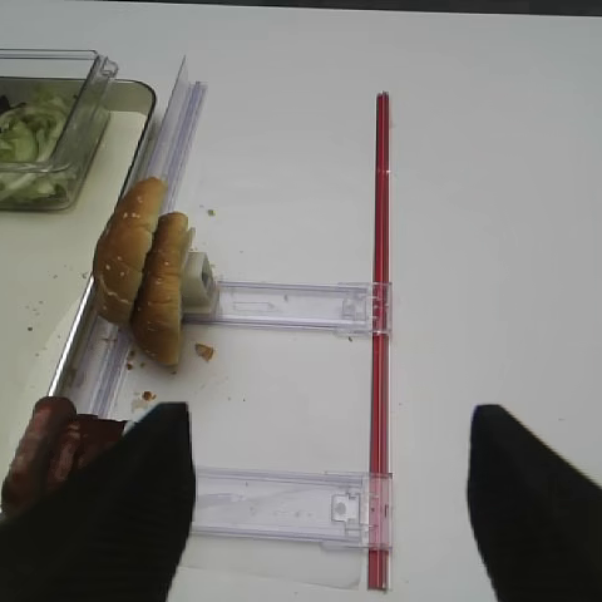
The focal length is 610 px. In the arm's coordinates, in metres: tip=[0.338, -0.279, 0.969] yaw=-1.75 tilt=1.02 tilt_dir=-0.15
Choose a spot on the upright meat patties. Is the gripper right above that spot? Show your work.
Upright meat patties: pixel (52, 454)
Spot straight below the gripper: below the image
Gap right in the image ≈ -0.132 m
Gap up in the image ≈ 0.061 m
Image right, in the arm's axes = (cos(yaw), sin(yaw)) = (cos(-1.75), sin(-1.75)) = (-0.178, -0.984)
Image up, in the arm's axes = (-sin(yaw), cos(yaw)) = (0.984, -0.178)
Move = gap right · image right + gap up · image up = -0.132 · (-0.178, -0.984) + 0.061 · (0.984, -0.178) = (0.084, 0.119) m
Target = tip + move = (0.338, -0.279) + (0.084, 0.119) = (0.422, -0.160) m
Length of the move = √(0.084² + 0.119²) = 0.146 m
Lined up (within 0.02 m)? 0.146 ≥ 0.02, so no
